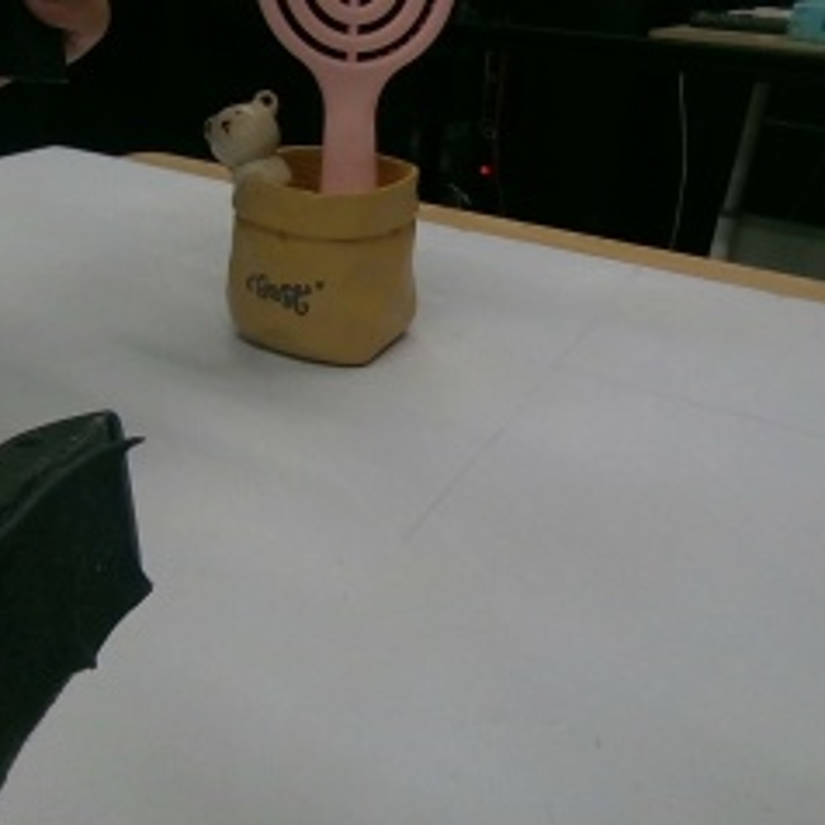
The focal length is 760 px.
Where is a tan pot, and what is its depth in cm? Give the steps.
Location: (320, 279)
Edge pixels: (234, 253), (410, 259)
Size in the image = sqrt((410 - 234)**2 + (259 - 253)**2) = 176 px
Actual size ~ 7.5 cm
Distance from the camera = focal length * actual size / size in the image = 760 * 7.5 / 176 = 32.4 cm
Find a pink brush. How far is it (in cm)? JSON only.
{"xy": [355, 39], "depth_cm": 27.5}
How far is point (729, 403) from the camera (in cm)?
31.3
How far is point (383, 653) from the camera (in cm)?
19.7
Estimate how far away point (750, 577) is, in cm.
22.5
